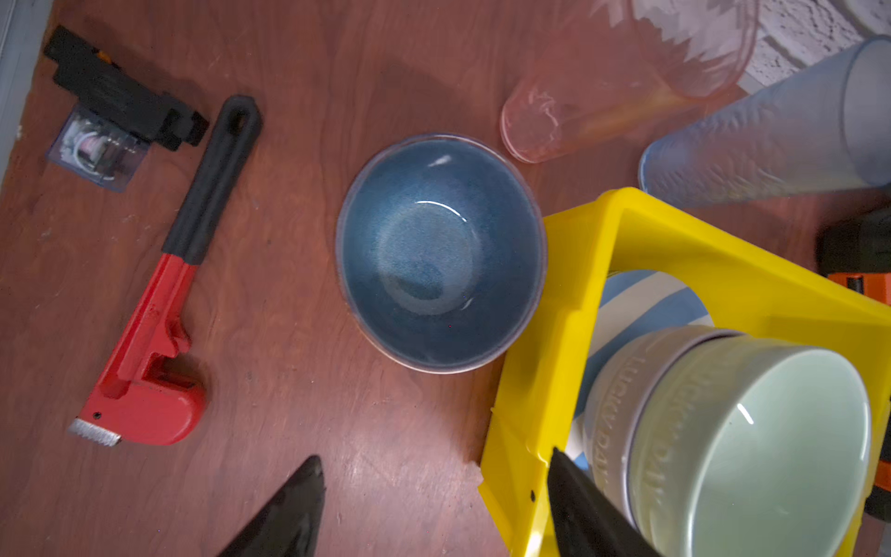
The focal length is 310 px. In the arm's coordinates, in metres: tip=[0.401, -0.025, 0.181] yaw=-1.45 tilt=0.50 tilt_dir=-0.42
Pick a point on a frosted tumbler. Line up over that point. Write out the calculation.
Frosted tumbler: pixel (803, 138)
Going straight down, the gripper lands at: (377, 346)
Gap right in the picture ≈ 0.250 m
Gap up in the picture ≈ 0.135 m
Picture right, in the arm's axes = (cos(yaw), sin(yaw)) = (cos(-1.45), sin(-1.45)) = (0.121, -0.993)
Picture up, in the arm's axes = (-sin(yaw), cos(yaw)) = (0.993, 0.121)
Move = gap right · picture right + gap up · picture up = 0.250 · (0.121, -0.993) + 0.135 · (0.993, 0.121) = (0.164, -0.232) m
Goal = tip + move = (0.401, -0.025) + (0.164, -0.232) = (0.565, -0.257) m
Distance to move = √(0.164² + (-0.232)²) = 0.284 m
Already lined up (within 0.02 m)? 0.284 ≥ 0.02, so no
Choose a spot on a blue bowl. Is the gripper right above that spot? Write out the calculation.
Blue bowl: pixel (441, 230)
Going straight down, the gripper lands at: (377, 346)
Gap right in the picture ≈ 0.052 m
Gap up in the picture ≈ 0.089 m
Picture right, in the arm's axes = (cos(yaw), sin(yaw)) = (cos(-1.45), sin(-1.45)) = (0.121, -0.993)
Picture up, in the arm's axes = (-sin(yaw), cos(yaw)) = (0.993, 0.121)
Move = gap right · picture right + gap up · picture up = 0.052 · (0.121, -0.993) + 0.089 · (0.993, 0.121) = (0.095, -0.041) m
Goal = tip + move = (0.401, -0.025) + (0.095, -0.041) = (0.496, -0.066) m
Distance to move = √(0.095² + (-0.041)²) = 0.103 m
Lined up (within 0.02 m)? 0.103 ≥ 0.02, so no
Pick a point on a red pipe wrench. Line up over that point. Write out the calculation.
Red pipe wrench: pixel (144, 404)
Going straight down, the gripper lands at: (377, 346)
Gap right in the picture ≈ -0.149 m
Gap up in the picture ≈ -0.021 m
Picture right, in the arm's axes = (cos(yaw), sin(yaw)) = (cos(-1.45), sin(-1.45)) = (0.121, -0.993)
Picture up, in the arm's axes = (-sin(yaw), cos(yaw)) = (0.993, 0.121)
Move = gap right · picture right + gap up · picture up = -0.149 · (0.121, -0.993) + (-0.021) · (0.993, 0.121) = (-0.039, 0.145) m
Goal = tip + move = (0.401, -0.025) + (-0.039, 0.145) = (0.362, 0.120) m
Distance to move = √((-0.039)² + 0.145²) = 0.150 m
Already lined up (within 0.02 m)? 0.150 ≥ 0.02, so no
